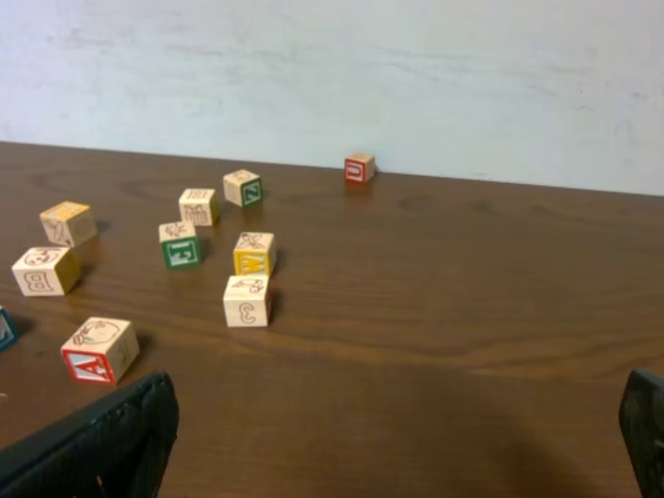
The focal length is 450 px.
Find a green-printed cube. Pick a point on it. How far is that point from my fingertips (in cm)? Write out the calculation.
Where the fingertips would meet: pixel (390, 412), depth ≈ 9.5 cm
Green-printed cube: pixel (179, 240), depth ≈ 39.0 cm
Forward = object depth − fingertip depth = 39.0 − 9.5 = 29.5 cm
Right of the fingertips ≈ -18.5 cm
Down from the fingertips ≈ -4.1 cm
Distance = √(forward² + right² + down²) = √(29.5² + (-18.5)² + (-4.1)²) = 35.1 cm
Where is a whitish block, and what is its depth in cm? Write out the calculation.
Position in the image: (98, 352)
Edges: (97, 383), (102, 318)
Size in pixels = √((102 − 97)² + (383 − 318)²) = 65 px
Real size ≈ 4.1 cm
Distance = focal length × real size ÷ size in pixels = 450 × 4.1 ÷ 65 = 28.4 cm
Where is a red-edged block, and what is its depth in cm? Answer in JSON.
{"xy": [360, 166], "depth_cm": 56.0}
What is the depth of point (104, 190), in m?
0.52
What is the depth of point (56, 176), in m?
0.54
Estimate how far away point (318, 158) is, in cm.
60.7
